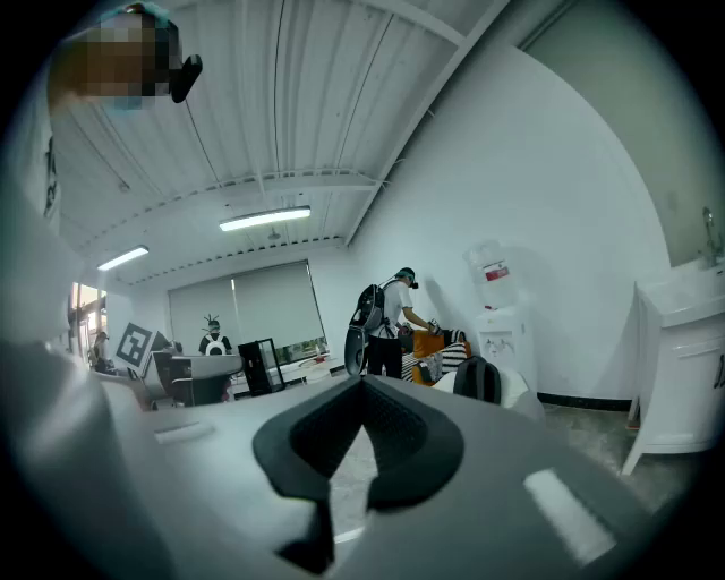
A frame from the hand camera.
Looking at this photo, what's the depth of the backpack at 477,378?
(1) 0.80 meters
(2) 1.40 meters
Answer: 1
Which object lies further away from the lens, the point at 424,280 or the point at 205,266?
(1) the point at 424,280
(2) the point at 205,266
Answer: 2
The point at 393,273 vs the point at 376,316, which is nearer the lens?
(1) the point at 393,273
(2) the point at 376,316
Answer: 2
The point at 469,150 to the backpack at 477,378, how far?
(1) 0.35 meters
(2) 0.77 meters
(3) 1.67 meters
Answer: 3
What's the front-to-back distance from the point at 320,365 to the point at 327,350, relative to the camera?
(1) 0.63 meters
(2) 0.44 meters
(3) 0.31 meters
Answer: 1
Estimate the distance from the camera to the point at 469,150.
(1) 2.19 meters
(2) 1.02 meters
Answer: 2
